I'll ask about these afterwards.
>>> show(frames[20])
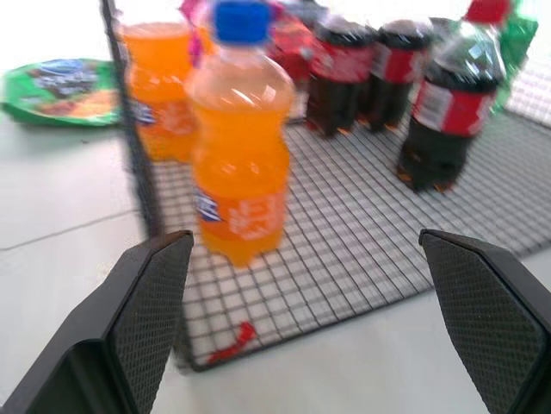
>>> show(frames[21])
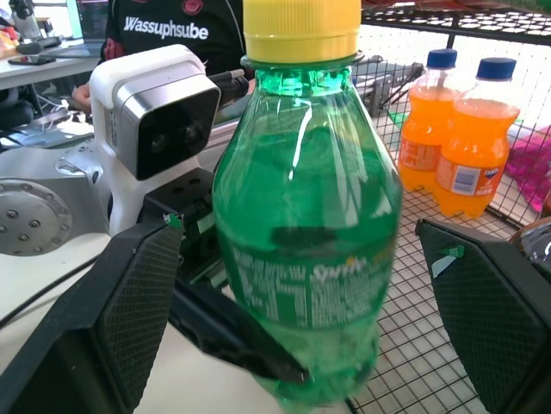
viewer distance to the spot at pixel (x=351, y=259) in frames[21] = 10.1 cm.
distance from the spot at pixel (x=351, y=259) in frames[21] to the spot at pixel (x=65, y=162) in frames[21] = 18.0 cm.
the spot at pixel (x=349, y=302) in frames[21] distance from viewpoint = 11.0 cm.
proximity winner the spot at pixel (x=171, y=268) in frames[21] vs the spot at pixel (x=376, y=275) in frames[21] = The spot at pixel (x=171, y=268) in frames[21].
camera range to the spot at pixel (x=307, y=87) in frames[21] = 8.9 cm.
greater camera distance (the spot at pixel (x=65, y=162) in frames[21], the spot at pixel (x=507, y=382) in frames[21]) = The spot at pixel (x=65, y=162) in frames[21].
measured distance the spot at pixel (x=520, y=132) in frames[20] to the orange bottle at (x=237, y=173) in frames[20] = 40.9 cm.
